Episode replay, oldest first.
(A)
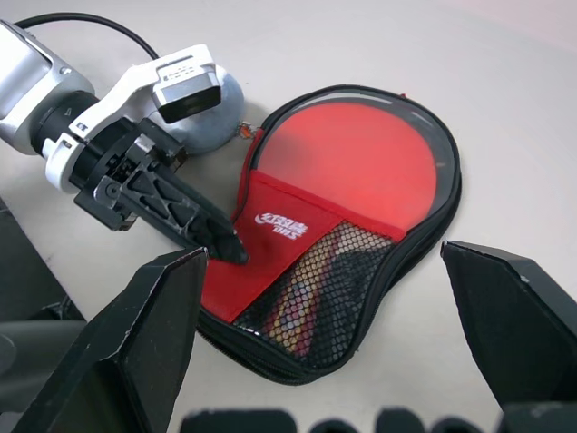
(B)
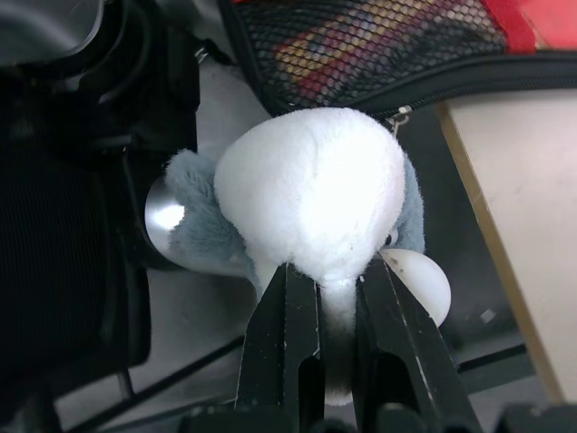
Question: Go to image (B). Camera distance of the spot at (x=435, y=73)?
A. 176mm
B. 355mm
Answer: A. 176mm

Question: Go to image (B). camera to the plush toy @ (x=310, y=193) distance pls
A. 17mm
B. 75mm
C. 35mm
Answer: B. 75mm

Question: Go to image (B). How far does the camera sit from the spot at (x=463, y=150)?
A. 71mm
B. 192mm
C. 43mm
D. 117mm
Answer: B. 192mm

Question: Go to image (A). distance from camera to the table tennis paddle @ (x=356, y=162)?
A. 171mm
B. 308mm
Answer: B. 308mm

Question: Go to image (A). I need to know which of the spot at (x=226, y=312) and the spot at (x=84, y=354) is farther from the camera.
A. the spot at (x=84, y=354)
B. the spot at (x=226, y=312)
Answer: B. the spot at (x=226, y=312)

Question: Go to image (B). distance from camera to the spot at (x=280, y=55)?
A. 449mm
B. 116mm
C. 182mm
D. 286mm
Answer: C. 182mm

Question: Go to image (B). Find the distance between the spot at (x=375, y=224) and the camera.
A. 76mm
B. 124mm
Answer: A. 76mm

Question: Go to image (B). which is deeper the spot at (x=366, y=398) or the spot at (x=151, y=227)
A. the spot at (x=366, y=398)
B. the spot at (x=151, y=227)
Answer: B. the spot at (x=151, y=227)

